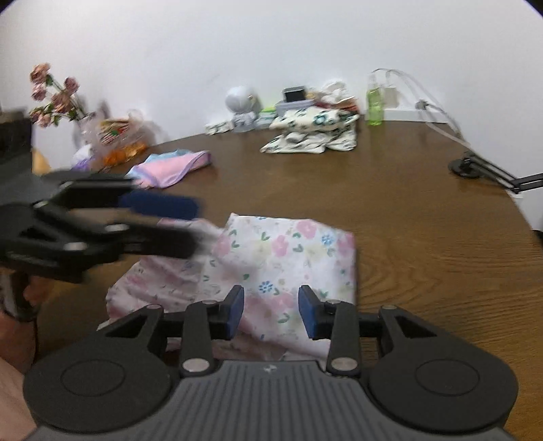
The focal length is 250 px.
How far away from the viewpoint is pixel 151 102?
0.746m

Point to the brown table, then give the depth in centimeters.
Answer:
(424, 210), 26.6 centimeters

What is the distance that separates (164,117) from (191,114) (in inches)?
4.81

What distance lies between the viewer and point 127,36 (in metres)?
0.577

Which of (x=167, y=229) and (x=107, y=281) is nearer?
(x=167, y=229)

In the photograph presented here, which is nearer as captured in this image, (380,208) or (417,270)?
(417,270)

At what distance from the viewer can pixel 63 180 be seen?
13.8 centimetres

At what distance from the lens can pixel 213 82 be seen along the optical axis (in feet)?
2.142

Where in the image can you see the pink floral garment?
[282, 258]

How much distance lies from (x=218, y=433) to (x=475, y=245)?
286 mm

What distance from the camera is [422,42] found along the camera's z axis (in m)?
0.405

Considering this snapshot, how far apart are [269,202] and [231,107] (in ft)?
1.398

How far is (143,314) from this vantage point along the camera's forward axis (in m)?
0.080

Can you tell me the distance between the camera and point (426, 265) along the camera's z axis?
209 mm

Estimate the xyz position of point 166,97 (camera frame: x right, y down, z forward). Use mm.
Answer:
(-360, -456, 721)

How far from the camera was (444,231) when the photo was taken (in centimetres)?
23.3

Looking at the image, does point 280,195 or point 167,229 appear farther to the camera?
point 280,195

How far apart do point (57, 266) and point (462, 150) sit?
1.834 ft

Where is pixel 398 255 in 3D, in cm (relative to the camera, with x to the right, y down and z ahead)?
(12.4, 2.3, 22.7)
